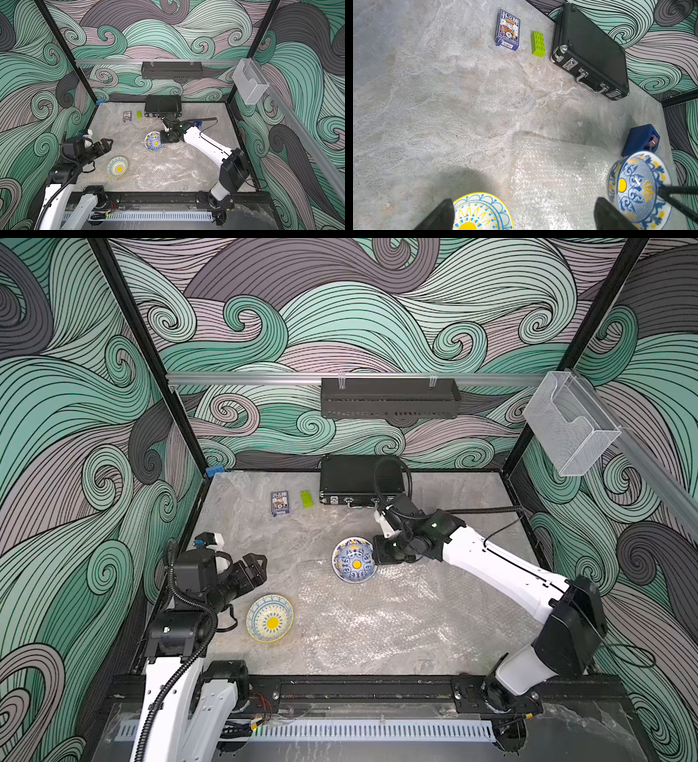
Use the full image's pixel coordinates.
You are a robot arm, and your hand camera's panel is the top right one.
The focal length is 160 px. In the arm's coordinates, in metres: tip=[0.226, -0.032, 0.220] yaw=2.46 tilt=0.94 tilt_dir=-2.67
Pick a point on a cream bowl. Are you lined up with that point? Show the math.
Cream bowl: pixel (481, 224)
Going straight down, the gripper lands at: (462, 185)
Gap right in the picture ≈ 0.033 m
Gap up in the picture ≈ -0.055 m
Picture right, in the arm's axes = (cos(yaw), sin(yaw)) = (cos(2.46), sin(2.46)) = (-0.777, 0.630)
Picture up, in the arm's axes = (-sin(yaw), cos(yaw)) = (-0.630, -0.777)
Move = gap right · picture right + gap up · picture up = 0.033 · (-0.777, 0.630) + (-0.055) · (-0.630, -0.777) = (0.009, 0.064) m
New position = tip + move = (0.226, -0.032) + (0.009, 0.064) = (0.235, 0.032) m
Length of the move = √(0.009² + 0.064²) = 0.065 m
Lined up (within 0.02 m)? 0.065 ≥ 0.02, so no
